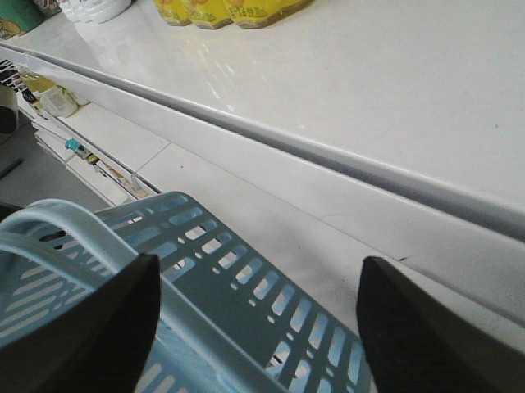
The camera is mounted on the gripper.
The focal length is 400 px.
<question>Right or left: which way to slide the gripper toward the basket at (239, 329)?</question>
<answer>Left.</answer>
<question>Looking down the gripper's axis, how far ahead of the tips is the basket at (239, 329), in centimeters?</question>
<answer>8.8 cm.</answer>
